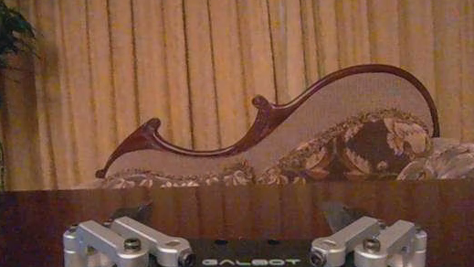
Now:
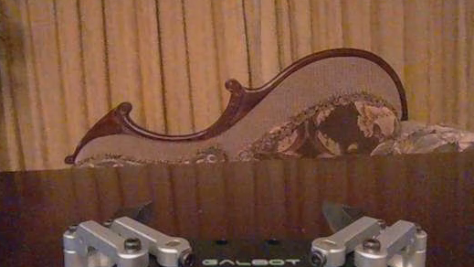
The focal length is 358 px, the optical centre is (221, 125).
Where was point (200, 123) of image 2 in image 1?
[227, 139]
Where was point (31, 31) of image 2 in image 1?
[65, 50]
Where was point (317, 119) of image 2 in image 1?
[345, 136]
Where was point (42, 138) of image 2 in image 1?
[73, 152]
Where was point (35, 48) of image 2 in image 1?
[68, 66]
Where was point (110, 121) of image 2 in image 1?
[140, 136]
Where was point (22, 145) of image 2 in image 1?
[54, 159]
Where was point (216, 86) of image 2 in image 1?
[243, 102]
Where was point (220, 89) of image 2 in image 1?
[247, 105]
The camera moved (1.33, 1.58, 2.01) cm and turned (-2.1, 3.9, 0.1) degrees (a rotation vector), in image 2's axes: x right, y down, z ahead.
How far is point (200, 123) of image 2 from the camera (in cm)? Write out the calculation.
Same point in image 1: (227, 139)
Lens distortion: small
Without the rotation = (227, 139) rotated by (2.1, -3.9, -0.1) degrees = (203, 126)
Shift in x = 203 - 200 = 3 px, too small to triangulate
Estimated depth ≈ 235.3 cm
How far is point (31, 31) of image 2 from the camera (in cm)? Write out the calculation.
Same point in image 1: (65, 50)
Lens distortion: small
Without the rotation = (65, 50) rotated by (2.1, -3.9, -0.1) degrees = (33, 34)
Shift in y = 34 - 31 = 3 px, too small to triangulate
Estimated depth ≈ 238.2 cm
